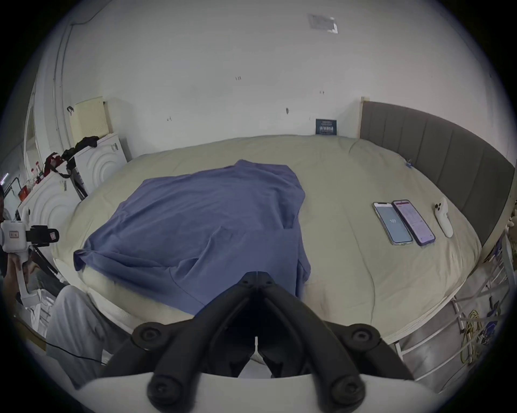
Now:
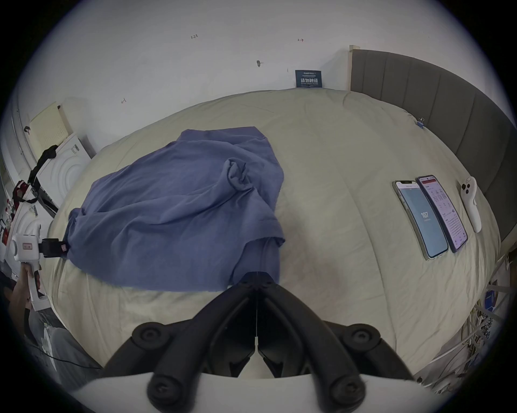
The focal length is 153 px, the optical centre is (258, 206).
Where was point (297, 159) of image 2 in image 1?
[313, 187]
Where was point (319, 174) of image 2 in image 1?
[325, 195]
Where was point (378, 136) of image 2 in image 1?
[369, 175]
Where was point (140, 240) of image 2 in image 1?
[216, 217]
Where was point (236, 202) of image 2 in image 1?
[281, 204]
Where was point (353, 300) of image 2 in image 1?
[342, 251]
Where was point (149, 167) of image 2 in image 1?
[213, 178]
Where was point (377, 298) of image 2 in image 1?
[356, 253]
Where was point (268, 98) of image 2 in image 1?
[294, 143]
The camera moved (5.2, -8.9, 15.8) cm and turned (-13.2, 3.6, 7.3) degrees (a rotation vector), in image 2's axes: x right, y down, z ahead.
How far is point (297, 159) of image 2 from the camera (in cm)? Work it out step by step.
In image 1: (313, 187)
Lens distortion: small
Corrected for the turn = (313, 187) rotated by (13.2, -3.6, -7.3) degrees = (300, 144)
Disparity in y = 144 - 159 = -15 px
Pixels from centre = 144 - 206 = -62 px
Depth = (focal length × move down - pixels from centre × move ahead) / disparity = (153 × (-8.9) - (-62) × 15.8) / (-15) = (-1361.7 - (-979.6)) / (-15) = -382.1 / (-15) = 25.5 cm
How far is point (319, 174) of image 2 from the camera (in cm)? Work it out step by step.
In image 1: (325, 195)
Lens distortion: small
Corrected for the turn = (325, 195) rotated by (13.2, -3.6, -7.3) degrees = (313, 151)
Disparity in y = 151 - 174 = -23 px
Pixels from centre = 151 - 206 = -55 px
Depth = (focal length × move down - pixels from centre × move ahead) / disparity = (153 × (-8.9) - (-55) × 15.8) / (-23) = (-1361.7 - (-869)) / (-23) = -492.7 / (-23) = 21.4 cm
